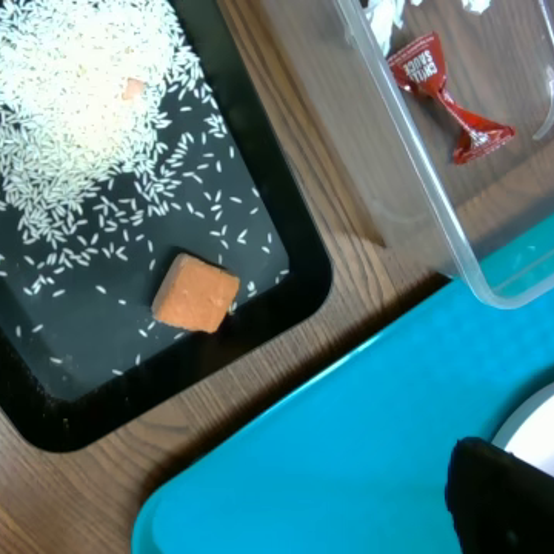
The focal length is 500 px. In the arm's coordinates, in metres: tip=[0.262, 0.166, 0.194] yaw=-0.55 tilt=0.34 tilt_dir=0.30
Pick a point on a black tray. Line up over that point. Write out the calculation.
Black tray: pixel (76, 376)
Spot straight below the gripper: (131, 268)
Error right in the image ≈ -0.034 m
Error up in the image ≈ -0.064 m
Image right, in the arm's axes = (cos(yaw), sin(yaw)) = (cos(-0.55), sin(-0.55)) = (0.853, -0.523)
Image up, in the arm's axes = (-sin(yaw), cos(yaw)) = (0.523, 0.853)
Move = error right × image right + error up × image up = -0.034 × (0.853, -0.523) + (-0.064) × (0.523, 0.853) = (-0.062, -0.037) m
New position = tip + move = (0.262, 0.166) + (-0.062, -0.037) = (0.200, 0.129) m
Distance to move = √((-0.062)² + (-0.037)²) = 0.072 m
Lined up to begin with (within 0.02 m)? 0.072 ≥ 0.02, so no
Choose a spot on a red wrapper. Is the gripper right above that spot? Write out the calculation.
Red wrapper: pixel (417, 63)
Spot straight below the gripper: (131, 268)
Error right in the image ≈ 0.159 m
Error up in the image ≈ 0.116 m
Image right, in the arm's axes = (cos(yaw), sin(yaw)) = (cos(-0.55), sin(-0.55)) = (0.853, -0.523)
Image up, in the arm's axes = (-sin(yaw), cos(yaw)) = (0.523, 0.853)
Move = error right × image right + error up × image up = 0.159 × (0.853, -0.523) + 0.116 × (0.523, 0.853) = (0.196, 0.016) m
New position = tip + move = (0.262, 0.166) + (0.196, 0.016) = (0.458, 0.182) m
Distance to move = √(0.196² + 0.016²) = 0.197 m
Lined up (within 0.02 m)? 0.197 ≥ 0.02, so no
